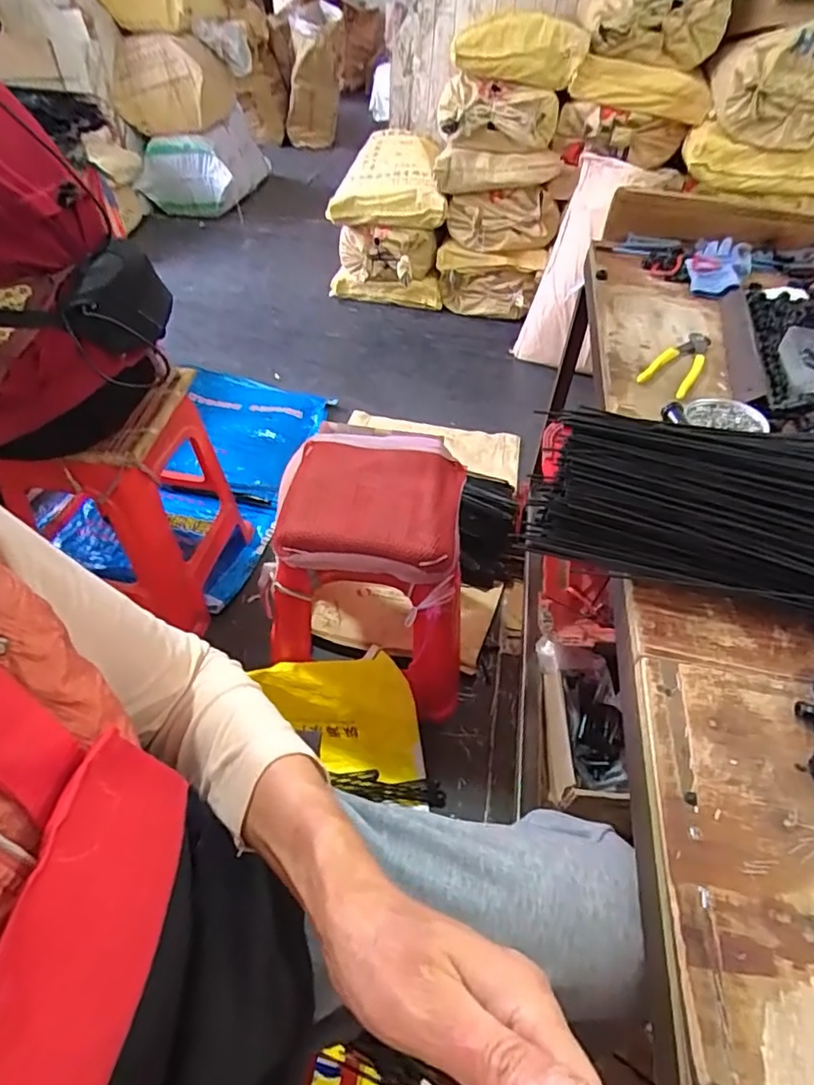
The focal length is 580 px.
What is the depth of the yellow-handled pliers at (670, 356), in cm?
77.7
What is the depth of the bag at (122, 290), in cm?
92.6
